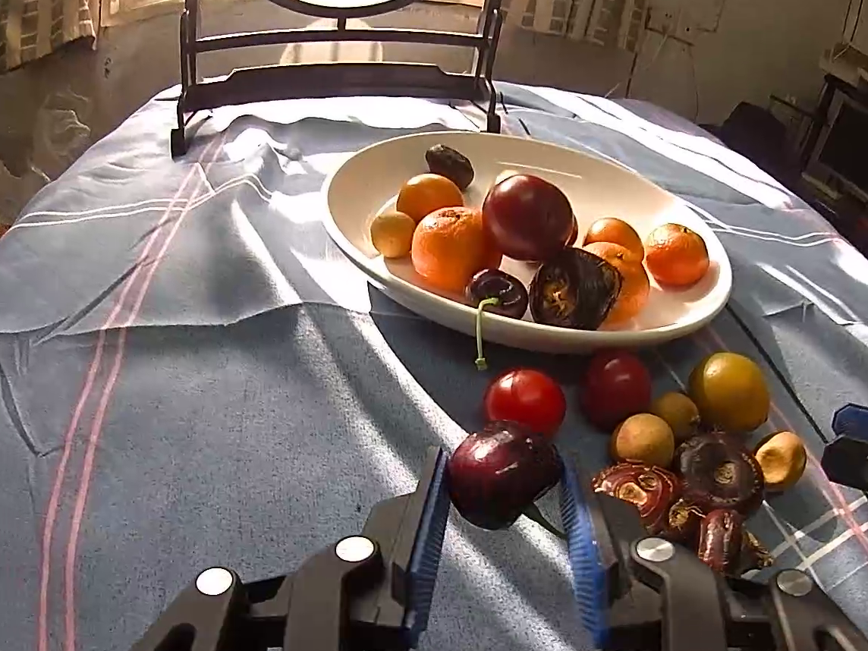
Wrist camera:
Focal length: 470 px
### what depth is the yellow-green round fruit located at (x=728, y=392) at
Approx. 18.9 cm.

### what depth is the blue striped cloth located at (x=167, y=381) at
Approx. 16.6 cm.

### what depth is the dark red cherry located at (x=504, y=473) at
Approx. 10.8 cm.

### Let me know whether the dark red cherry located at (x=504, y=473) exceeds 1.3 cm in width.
Yes.

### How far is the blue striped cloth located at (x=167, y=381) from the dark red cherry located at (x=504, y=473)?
Approx. 15.9 cm.

